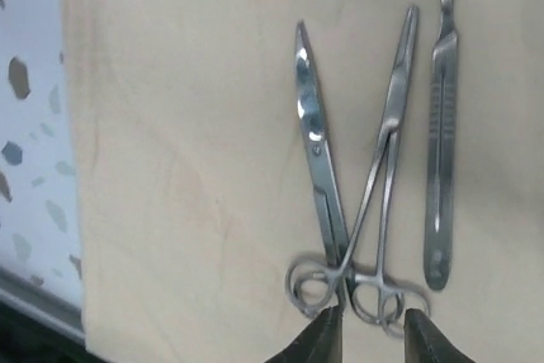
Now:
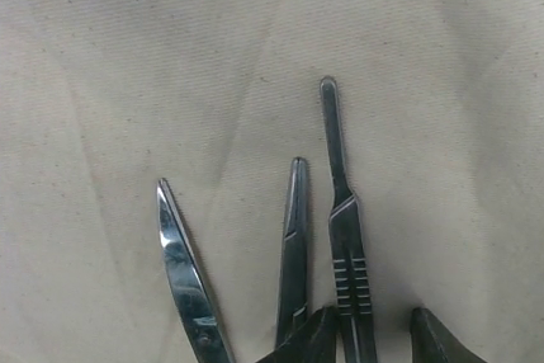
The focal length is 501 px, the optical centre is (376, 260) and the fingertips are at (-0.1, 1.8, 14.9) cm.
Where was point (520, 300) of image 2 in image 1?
out of view
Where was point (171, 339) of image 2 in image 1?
[294, 150]
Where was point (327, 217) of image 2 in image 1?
[431, 51]
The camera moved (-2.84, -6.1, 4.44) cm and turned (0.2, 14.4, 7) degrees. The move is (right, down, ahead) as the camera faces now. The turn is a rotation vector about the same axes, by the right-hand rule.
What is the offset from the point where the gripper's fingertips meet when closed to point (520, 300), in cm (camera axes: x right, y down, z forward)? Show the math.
Same point in image 1: out of view, so can't triangulate
Estimated depth ≈ 14.3 cm
Right of the camera = (x − centre x) × depth / focal length = (520 − 376) × 14.3 / 501 = 4.1 cm
Down from the camera = (y − centre y) × depth / focal length = (300 − 260) × 14.3 / 501 = 1.1 cm
From the fingertips = (right, down, depth) − fingertips = (4.1, 1.1, 14.3) − (-0.1, 1.8, 14.9) = (4.2, -0.7, -0.6) cm
Between the fingers? maybe
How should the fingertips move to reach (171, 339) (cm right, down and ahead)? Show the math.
Same point in image 1: (294, 150)
Lens distortion: small
Corrected for the turn = (294, 150) rotated by (-0.2, -14.4, -7) degrees = (142, 163)
Shift in y = 163 − 339 = -176 px
Pixels from centre = 163 − 260 = -97 px
Depth = (focal length × move down − pixels from centre × move ahead) / shift = (501 × (-6.1) − (-97) × 4.44) / (-176) = (-3056.1 − (-430.68)) / (-176) = -2625.42 / (-176) = 14.9 cm
Right of the camera = (x − centre x) × depth / focal length = (171 − 376) × 14.9 / 501 = -6.1 cm
Down from the camera = (y − centre y) × depth / focal length = (339 − 260) × 14.9 / 501 = 2.3 cm
From the fingertips = (right, down, depth) − fingertips = (-6.1, 2.3, 14.9) − (-0.1, 1.8, 14.9) = (-6.0, 0.5, 0.0) cm
Between the fingers? no
